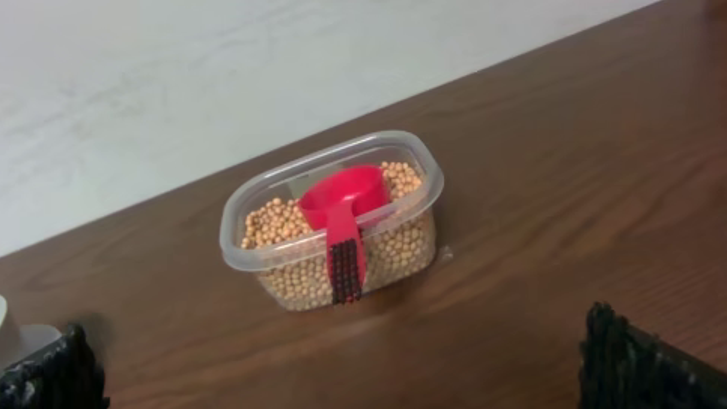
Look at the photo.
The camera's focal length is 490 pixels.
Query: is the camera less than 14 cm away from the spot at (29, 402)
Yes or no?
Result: yes
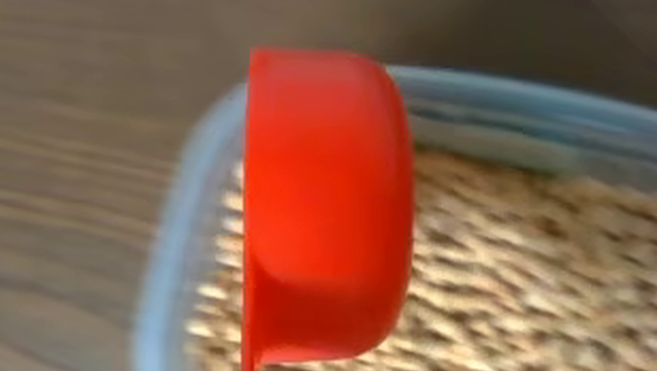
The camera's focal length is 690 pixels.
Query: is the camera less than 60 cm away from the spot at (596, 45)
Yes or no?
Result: yes
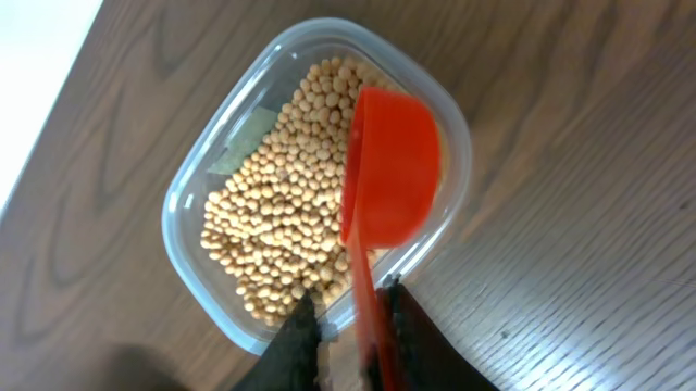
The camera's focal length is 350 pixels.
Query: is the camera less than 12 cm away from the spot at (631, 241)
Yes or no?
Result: no
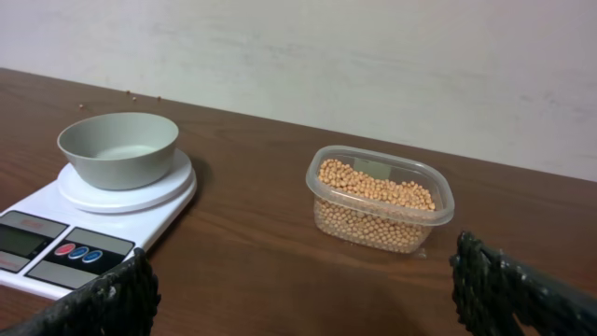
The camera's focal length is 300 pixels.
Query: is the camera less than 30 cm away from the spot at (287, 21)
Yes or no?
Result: no
